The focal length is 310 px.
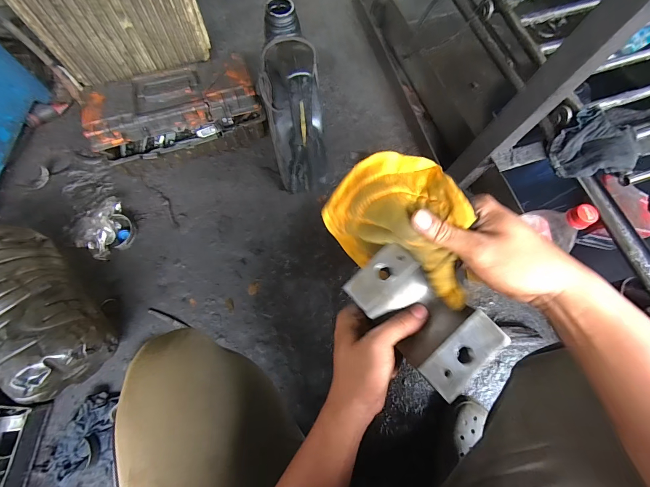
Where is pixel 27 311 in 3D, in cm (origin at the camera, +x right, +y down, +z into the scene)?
(-50.2, 11.5, 51.7)

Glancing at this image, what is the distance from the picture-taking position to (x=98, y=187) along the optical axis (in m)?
0.763

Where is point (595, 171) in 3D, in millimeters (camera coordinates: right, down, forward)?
(496, -132, 563)

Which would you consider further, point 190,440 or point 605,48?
point 605,48

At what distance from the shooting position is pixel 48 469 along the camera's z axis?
552mm

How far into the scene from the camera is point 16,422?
57.9 cm

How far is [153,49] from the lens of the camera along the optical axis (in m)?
0.741

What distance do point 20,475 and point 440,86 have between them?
1.148 meters

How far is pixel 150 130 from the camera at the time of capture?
67.3cm

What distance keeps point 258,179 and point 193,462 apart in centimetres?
62.3

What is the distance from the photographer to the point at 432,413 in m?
0.611

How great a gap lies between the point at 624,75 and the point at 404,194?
3.527ft

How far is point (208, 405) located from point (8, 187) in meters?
0.856

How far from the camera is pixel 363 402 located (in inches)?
10.30

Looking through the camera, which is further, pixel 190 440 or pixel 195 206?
pixel 195 206

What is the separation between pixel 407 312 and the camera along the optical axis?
0.287 m

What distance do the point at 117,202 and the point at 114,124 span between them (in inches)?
6.96

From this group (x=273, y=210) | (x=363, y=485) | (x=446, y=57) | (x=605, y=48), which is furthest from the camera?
(x=446, y=57)

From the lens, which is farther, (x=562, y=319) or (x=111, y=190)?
(x=111, y=190)

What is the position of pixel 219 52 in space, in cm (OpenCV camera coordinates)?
(-32.1, -57.9, 93.1)

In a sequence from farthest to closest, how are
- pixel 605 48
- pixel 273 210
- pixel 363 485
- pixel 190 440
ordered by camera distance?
pixel 273 210
pixel 363 485
pixel 605 48
pixel 190 440

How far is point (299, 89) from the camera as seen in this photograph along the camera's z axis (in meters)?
0.478

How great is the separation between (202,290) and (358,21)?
0.921 metres
